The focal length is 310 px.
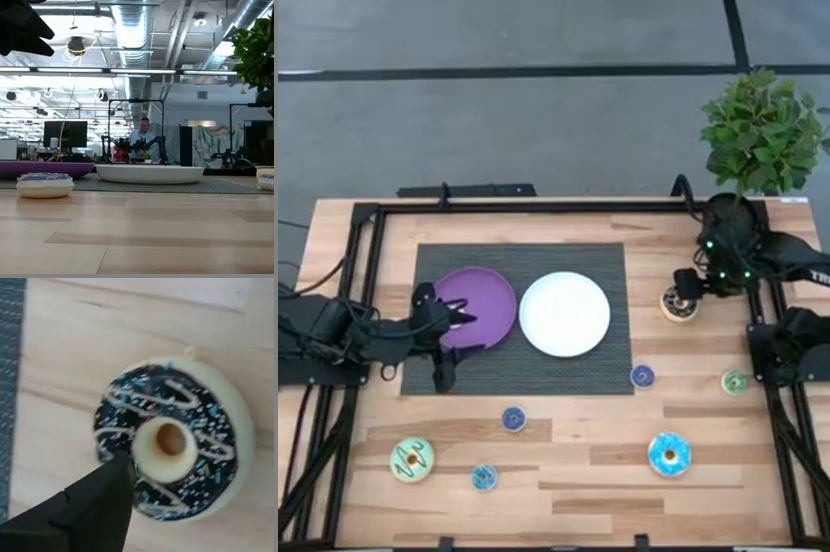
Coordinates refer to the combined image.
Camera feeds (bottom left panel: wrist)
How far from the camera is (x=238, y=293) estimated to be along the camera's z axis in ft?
0.48

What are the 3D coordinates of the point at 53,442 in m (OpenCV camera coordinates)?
(-0.053, 0.017, 0.205)

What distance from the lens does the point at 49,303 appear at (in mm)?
190

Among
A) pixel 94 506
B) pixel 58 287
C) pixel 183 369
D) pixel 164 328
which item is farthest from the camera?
pixel 58 287

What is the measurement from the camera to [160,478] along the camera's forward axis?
0.15m

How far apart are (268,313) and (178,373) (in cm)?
5.5

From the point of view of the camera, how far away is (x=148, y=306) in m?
0.17

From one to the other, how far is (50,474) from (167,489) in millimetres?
95

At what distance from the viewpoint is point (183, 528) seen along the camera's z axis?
17.7cm

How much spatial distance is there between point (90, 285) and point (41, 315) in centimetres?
3.7

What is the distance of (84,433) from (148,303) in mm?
87

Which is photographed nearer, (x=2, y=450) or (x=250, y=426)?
(x=250, y=426)

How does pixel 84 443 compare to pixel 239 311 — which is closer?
pixel 239 311

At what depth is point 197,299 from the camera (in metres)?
0.15

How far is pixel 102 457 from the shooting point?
15.6 cm

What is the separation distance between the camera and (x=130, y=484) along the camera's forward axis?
0.324 feet

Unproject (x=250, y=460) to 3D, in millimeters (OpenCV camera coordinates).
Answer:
(56, 22, 143)
